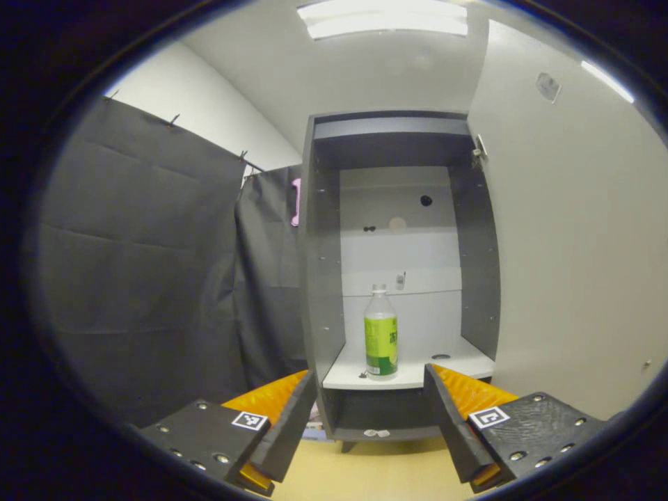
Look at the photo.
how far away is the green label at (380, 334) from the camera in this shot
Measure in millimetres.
~411 millimeters
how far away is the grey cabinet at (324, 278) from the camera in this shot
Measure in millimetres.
~518 millimeters
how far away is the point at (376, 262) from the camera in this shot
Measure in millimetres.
~693 millimeters
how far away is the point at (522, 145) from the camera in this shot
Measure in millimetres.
~224 millimeters
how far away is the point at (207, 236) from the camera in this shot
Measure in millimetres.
~1098 millimeters
